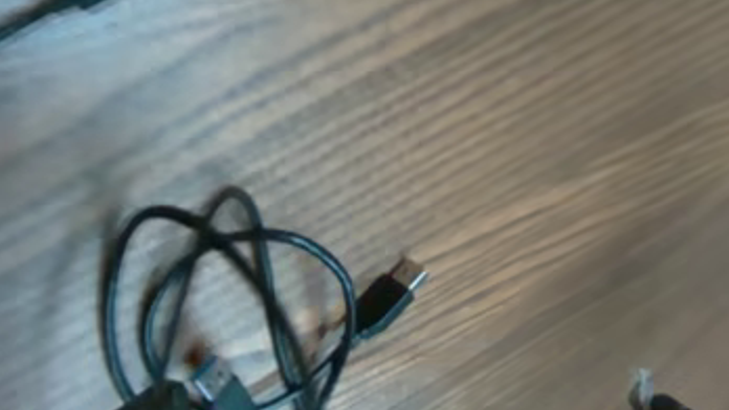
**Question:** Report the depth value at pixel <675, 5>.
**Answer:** That's 36.8 cm.

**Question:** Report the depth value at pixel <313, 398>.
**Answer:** That's 30.5 cm.

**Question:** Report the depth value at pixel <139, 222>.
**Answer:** That's 24.9 cm.

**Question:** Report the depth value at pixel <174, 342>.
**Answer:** That's 26.8 cm.

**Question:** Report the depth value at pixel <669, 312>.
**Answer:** That's 43.8 cm.

